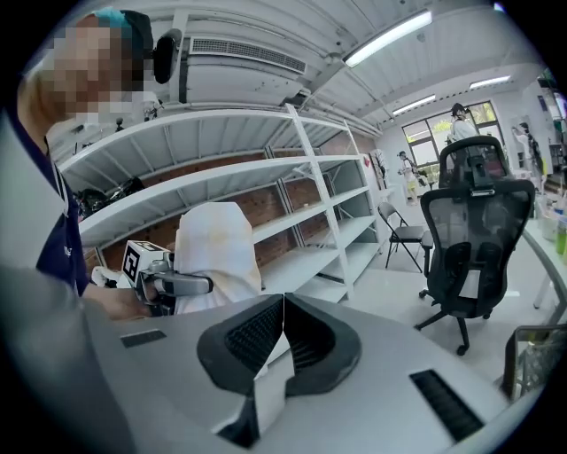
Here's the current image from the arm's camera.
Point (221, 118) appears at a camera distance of 0.70 m.
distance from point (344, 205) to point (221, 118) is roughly 1.95 m
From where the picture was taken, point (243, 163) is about 0.71 m away.
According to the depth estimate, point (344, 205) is 2.03 m from the camera.
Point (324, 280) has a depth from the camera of 1.44 m.
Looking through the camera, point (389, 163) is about 3.60 m away.
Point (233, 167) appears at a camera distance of 0.68 m.
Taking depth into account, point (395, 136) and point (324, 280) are 5.12 m apart.
